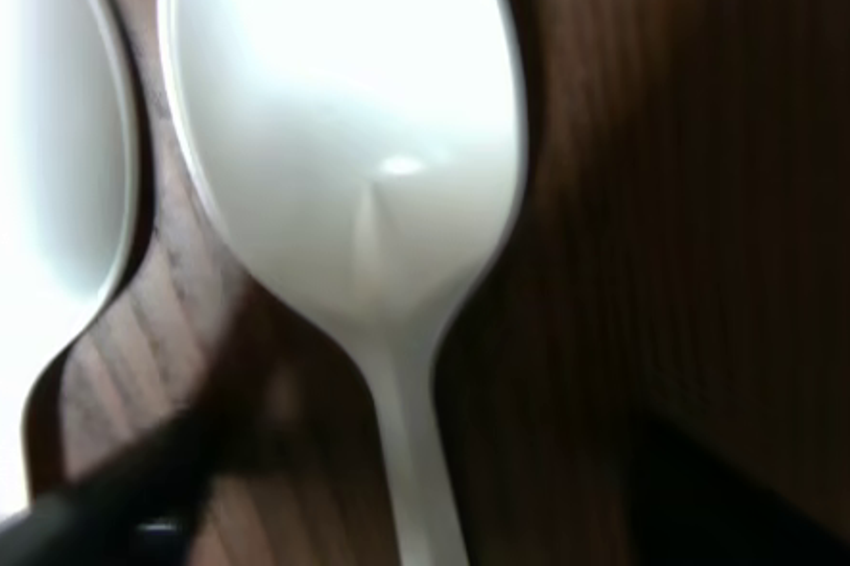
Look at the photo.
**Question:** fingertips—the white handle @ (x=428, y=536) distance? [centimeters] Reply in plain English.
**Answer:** About 2.1 cm.

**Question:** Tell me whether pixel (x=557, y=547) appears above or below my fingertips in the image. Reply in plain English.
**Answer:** Pixel (x=557, y=547) appears below the fingertips in the image.

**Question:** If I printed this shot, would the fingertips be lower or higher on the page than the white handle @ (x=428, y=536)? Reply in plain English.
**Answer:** In the shot, the fingertips appear higher than the white handle @ (x=428, y=536).

